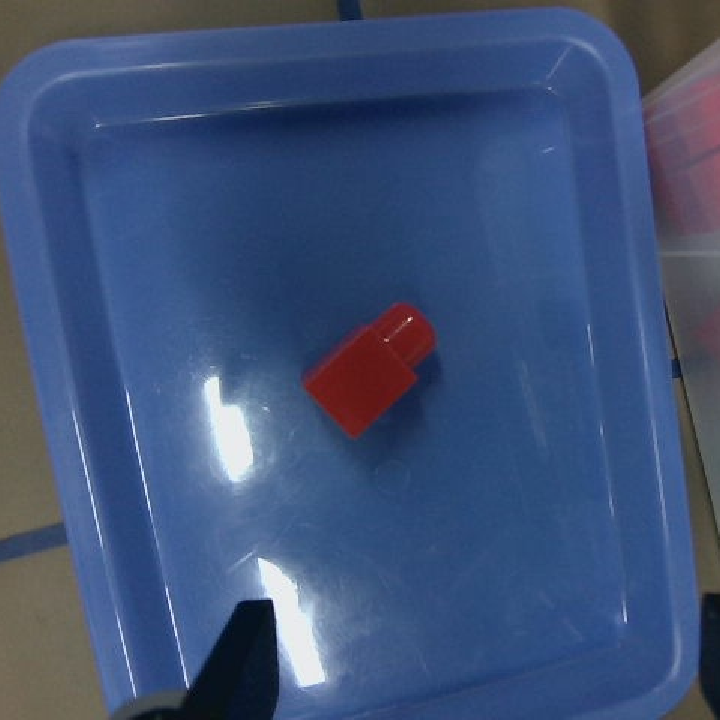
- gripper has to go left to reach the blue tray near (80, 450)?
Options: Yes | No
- Yes
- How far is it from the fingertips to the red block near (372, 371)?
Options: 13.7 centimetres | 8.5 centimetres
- 13.7 centimetres
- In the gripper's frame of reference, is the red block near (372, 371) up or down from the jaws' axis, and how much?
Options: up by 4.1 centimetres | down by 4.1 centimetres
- up by 4.1 centimetres
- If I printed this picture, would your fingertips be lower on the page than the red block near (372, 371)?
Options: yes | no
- yes
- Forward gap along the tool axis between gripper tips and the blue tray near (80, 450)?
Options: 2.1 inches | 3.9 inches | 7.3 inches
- 3.9 inches
